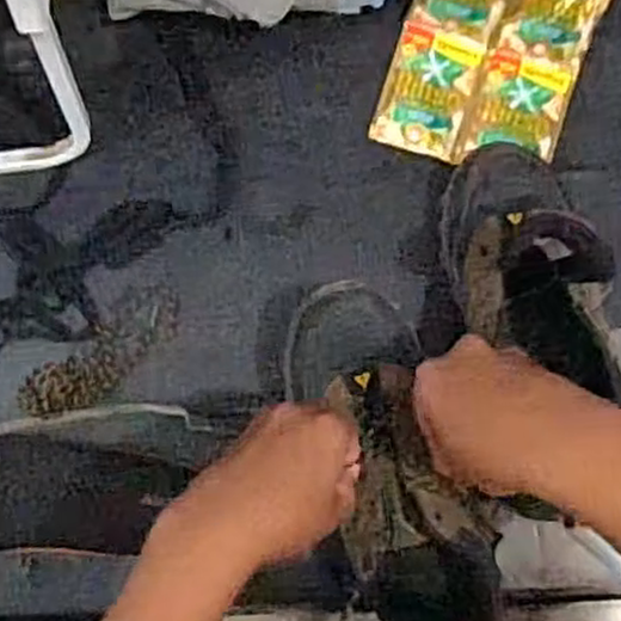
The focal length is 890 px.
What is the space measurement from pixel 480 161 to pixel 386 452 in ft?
0.76

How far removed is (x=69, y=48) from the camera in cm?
75.3

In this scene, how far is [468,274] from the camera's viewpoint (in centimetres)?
66.1

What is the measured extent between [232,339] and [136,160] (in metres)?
0.17

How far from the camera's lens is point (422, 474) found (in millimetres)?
589

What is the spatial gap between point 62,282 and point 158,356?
0.10 meters

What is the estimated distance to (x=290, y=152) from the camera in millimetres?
746

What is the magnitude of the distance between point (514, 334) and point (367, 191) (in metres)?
0.18

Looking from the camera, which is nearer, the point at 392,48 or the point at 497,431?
the point at 497,431

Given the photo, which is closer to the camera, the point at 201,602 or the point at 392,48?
the point at 201,602

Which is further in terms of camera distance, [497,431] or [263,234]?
[263,234]

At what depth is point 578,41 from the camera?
0.74 m

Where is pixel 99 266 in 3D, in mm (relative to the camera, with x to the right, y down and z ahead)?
(-173, -35, 725)

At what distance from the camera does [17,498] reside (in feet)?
2.31

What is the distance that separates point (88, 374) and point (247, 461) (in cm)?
26.0

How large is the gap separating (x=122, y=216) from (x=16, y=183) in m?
0.09

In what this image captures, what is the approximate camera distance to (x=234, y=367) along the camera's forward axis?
711 mm

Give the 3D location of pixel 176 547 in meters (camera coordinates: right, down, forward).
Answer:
(-0.072, 0.126, 0.461)

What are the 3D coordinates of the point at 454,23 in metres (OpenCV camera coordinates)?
(0.115, -0.230, 0.747)

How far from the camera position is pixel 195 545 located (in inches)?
18.14

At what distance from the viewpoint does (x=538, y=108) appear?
2.434 feet
